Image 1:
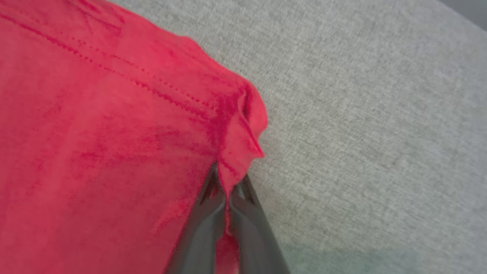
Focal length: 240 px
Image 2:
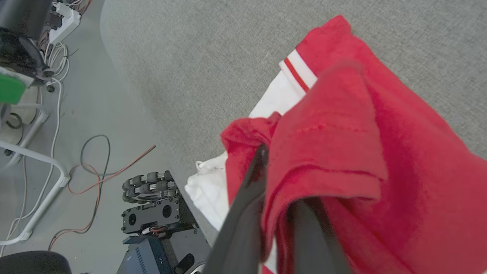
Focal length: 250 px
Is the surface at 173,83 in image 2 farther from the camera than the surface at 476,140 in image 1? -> Yes
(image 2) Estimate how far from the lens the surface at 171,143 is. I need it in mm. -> 269
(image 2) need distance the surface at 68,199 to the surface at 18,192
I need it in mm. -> 465
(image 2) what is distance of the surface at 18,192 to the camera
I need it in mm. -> 1324
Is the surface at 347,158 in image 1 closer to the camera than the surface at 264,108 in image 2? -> Yes
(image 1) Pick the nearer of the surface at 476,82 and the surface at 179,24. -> surface at 179,24
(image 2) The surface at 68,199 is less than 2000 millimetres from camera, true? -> Yes
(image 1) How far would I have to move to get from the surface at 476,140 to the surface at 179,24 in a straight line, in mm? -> 136
